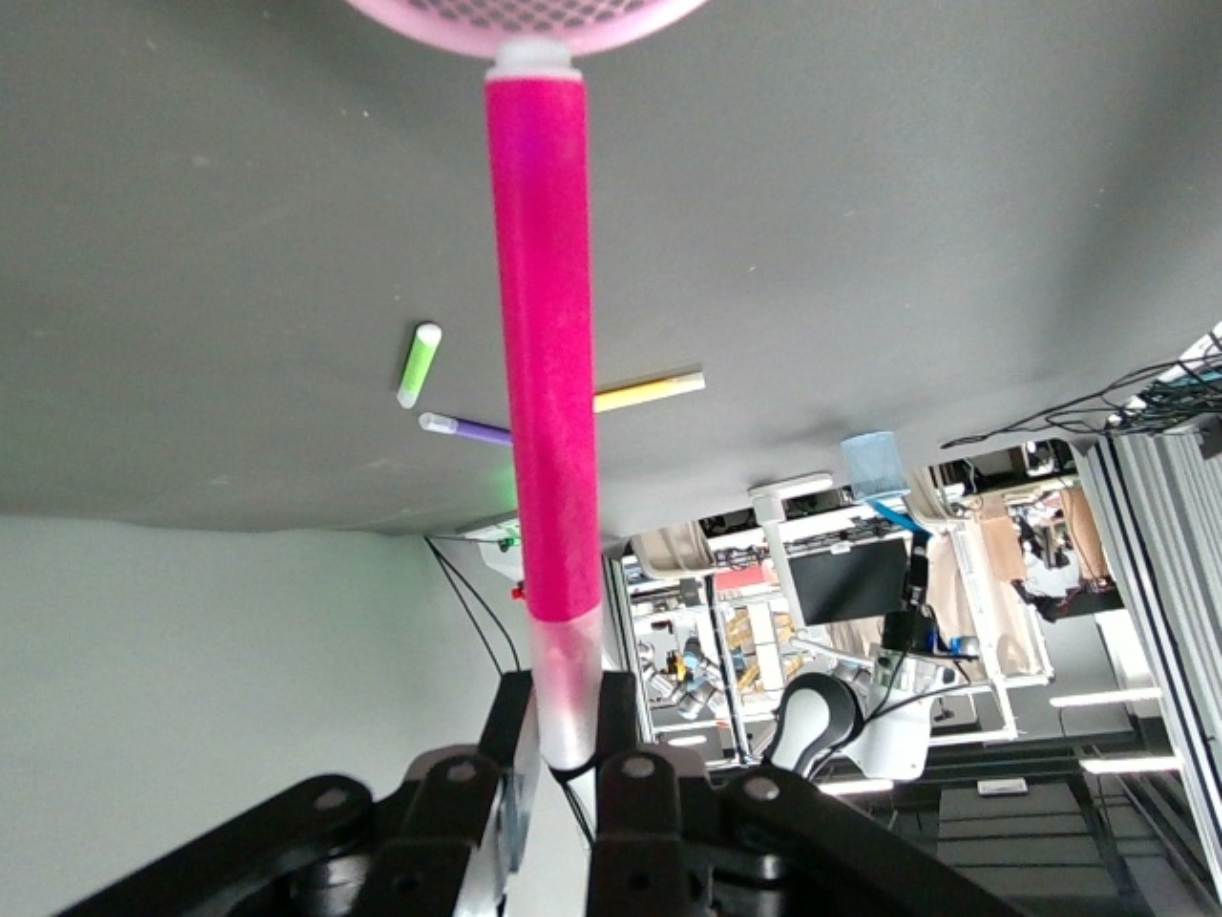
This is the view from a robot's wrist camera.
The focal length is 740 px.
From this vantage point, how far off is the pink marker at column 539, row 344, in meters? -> Looks like 0.116 meters.
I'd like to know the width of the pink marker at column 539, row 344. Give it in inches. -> 0.5 inches or so.
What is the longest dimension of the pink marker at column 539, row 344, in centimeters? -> I'd say 13.6 centimeters.
